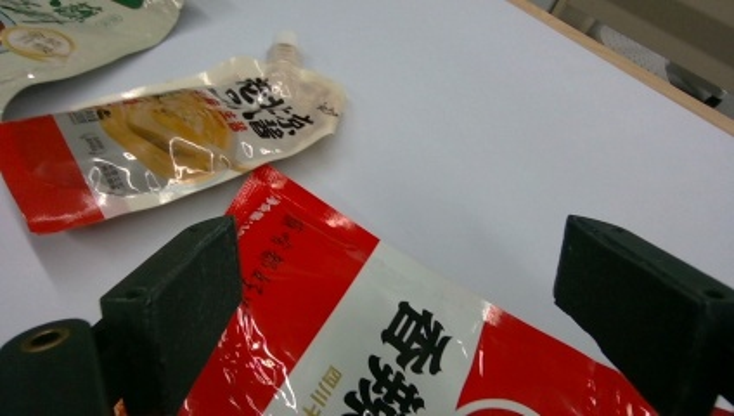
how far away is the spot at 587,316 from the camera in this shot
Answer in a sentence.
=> Seen from the camera, the spot at 587,316 lies at a depth of 8.7cm.
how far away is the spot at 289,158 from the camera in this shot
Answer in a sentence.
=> Seen from the camera, the spot at 289,158 lies at a depth of 20.1cm.
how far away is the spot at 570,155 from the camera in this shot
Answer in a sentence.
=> Seen from the camera, the spot at 570,155 lies at a depth of 25.2cm.
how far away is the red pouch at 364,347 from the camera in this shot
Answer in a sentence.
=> Seen from the camera, the red pouch at 364,347 lies at a depth of 13.8cm.
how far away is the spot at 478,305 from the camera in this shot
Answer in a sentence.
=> Seen from the camera, the spot at 478,305 lies at a depth of 16.9cm.
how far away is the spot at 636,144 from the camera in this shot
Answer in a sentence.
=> Seen from the camera, the spot at 636,144 lies at a depth of 27.5cm.
